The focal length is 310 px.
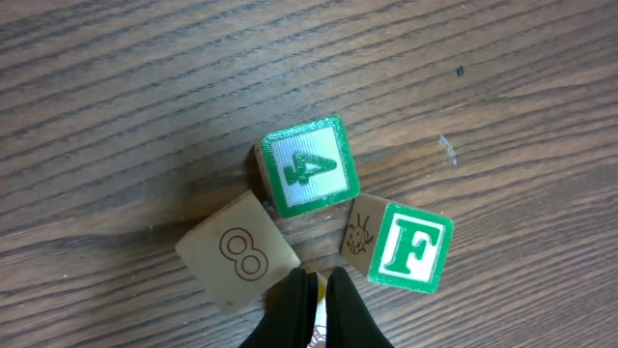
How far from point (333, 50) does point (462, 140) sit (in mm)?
77

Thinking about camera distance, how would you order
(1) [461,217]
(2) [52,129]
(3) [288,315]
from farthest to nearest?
(1) [461,217] → (2) [52,129] → (3) [288,315]

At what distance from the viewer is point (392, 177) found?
5.77 inches

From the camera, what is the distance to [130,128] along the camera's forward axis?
12.1 centimetres

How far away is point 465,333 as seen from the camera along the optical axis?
0.522ft

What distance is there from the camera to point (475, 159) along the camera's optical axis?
15.6 centimetres

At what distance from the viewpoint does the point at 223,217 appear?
4.00 inches

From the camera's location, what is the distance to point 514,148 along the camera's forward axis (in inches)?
6.35

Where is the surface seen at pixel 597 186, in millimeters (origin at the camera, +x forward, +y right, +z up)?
(175, 162, -6)

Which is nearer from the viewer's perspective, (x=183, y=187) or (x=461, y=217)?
(x=183, y=187)

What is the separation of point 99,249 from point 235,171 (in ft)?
0.20

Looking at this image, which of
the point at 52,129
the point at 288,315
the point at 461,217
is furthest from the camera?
the point at 461,217

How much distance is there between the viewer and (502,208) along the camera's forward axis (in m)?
0.16

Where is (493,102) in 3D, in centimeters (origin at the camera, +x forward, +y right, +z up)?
(15.7, 9.3, 3.6)

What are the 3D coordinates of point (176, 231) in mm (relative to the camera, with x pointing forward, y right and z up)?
(126, -54, -23)

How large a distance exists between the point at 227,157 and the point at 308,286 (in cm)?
7.0

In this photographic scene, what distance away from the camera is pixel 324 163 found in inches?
4.23

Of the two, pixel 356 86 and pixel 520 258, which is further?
pixel 520 258

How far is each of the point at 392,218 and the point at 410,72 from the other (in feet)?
0.24

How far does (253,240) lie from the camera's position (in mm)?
103

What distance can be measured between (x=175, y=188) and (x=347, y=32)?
0.327 feet

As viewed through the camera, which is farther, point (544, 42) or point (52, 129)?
point (544, 42)
